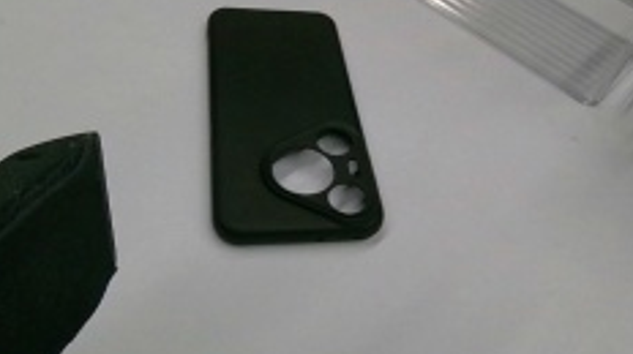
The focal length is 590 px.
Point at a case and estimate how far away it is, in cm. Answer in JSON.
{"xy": [285, 121], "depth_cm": 30.1}
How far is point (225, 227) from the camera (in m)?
0.25
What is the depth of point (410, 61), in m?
0.37
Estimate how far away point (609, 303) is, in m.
0.28
